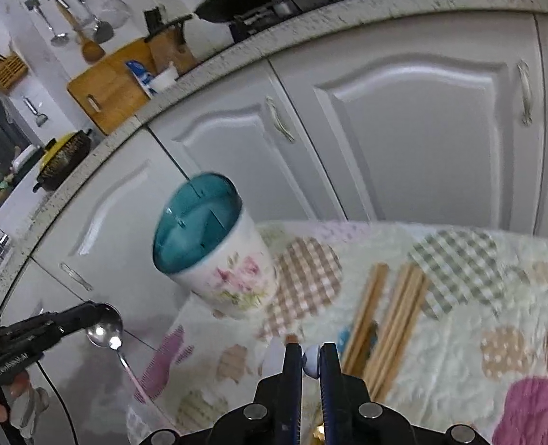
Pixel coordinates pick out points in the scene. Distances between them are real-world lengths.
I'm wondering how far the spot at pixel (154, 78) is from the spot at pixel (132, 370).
The real-world distance between the spot at pixel (132, 370) and the spot at pixel (154, 78) is approximately 95.8cm.

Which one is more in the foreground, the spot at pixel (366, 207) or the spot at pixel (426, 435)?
Between the spot at pixel (366, 207) and the spot at pixel (426, 435), the lens is nearest to the spot at pixel (426, 435).

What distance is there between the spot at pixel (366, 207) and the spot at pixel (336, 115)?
The spot at pixel (336, 115) lies at a distance from the spot at pixel (366, 207) of about 23.9cm.

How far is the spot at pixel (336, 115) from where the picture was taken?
The spot at pixel (336, 115) has a depth from the camera of 52.1cm.

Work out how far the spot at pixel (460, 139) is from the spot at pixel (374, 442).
The vector from the spot at pixel (460, 139) to the spot at pixel (374, 442) has a length of 50.9cm.

